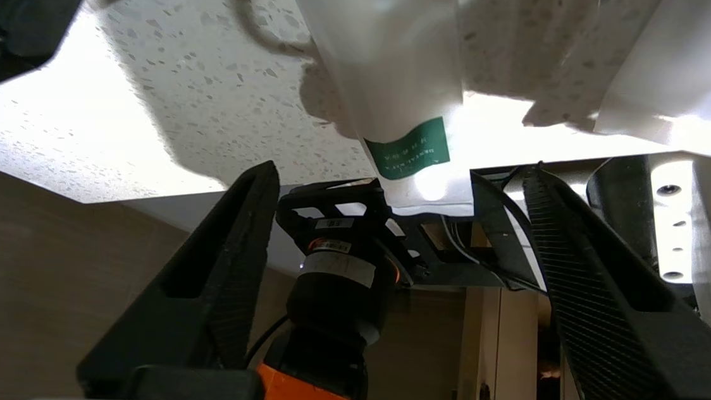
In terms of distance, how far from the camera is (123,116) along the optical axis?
0.185m

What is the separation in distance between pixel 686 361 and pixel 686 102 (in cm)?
7.0

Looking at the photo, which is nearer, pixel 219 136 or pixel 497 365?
pixel 219 136

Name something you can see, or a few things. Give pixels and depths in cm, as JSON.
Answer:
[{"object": "counter", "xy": [172, 87], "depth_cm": 15.5}]

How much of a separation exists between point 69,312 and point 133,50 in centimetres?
127.5

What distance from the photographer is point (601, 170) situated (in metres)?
0.228

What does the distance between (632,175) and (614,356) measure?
0.620 feet

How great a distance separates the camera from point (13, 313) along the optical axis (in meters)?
1.043

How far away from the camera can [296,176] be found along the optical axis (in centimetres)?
21.0

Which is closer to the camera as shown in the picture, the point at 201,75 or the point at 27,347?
the point at 201,75

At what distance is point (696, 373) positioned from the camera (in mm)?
67

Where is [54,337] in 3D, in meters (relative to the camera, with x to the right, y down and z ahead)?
(-0.801, 0.367, 1.108)

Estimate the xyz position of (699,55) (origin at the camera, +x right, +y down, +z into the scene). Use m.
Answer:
(0.079, -0.033, 0.091)

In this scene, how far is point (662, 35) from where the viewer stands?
0.300ft

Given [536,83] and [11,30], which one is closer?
[11,30]

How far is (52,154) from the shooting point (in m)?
0.249

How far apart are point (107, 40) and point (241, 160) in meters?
0.080

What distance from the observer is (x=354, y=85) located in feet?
0.404
